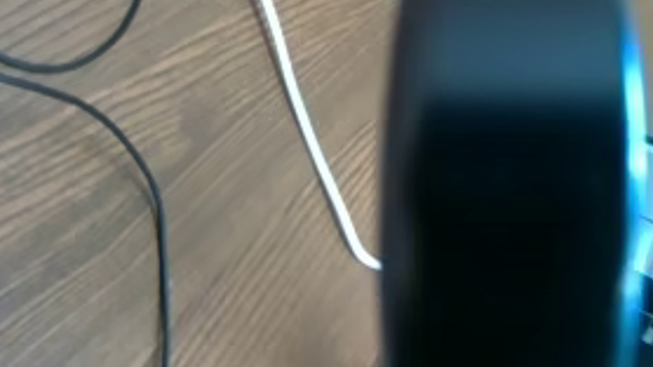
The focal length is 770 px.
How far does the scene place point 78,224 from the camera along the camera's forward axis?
1.717ft

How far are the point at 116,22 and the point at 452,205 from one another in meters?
0.560

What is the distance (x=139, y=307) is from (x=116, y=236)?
5.0 centimetres

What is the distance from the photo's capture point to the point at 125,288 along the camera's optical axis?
1.788ft

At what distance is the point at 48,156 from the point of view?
0.514m

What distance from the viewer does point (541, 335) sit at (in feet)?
0.168

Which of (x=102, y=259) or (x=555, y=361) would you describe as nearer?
(x=555, y=361)

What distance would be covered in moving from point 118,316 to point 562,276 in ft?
1.691

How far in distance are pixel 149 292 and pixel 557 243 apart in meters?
0.533

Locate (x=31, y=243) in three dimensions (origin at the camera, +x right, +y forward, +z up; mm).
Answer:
(-173, 498, -34)

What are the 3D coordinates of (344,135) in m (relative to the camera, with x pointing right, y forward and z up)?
(0.019, 0.767, 0.049)

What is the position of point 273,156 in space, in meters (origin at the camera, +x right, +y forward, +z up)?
(-0.043, 0.681, 0.025)

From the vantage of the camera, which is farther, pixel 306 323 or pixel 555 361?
pixel 306 323

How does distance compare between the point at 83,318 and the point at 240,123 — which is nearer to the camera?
the point at 83,318

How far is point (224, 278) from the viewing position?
61.2 centimetres

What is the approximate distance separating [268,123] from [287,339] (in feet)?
0.597

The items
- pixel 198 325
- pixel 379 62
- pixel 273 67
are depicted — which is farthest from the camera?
pixel 379 62

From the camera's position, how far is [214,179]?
0.622 metres

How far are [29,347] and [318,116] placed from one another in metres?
0.336

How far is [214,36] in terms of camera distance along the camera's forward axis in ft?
2.122

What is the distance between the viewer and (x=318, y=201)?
28.24 inches

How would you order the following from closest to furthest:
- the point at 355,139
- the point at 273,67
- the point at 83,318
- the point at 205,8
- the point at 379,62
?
the point at 83,318 → the point at 205,8 → the point at 273,67 → the point at 355,139 → the point at 379,62

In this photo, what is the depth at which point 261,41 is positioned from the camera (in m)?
0.692
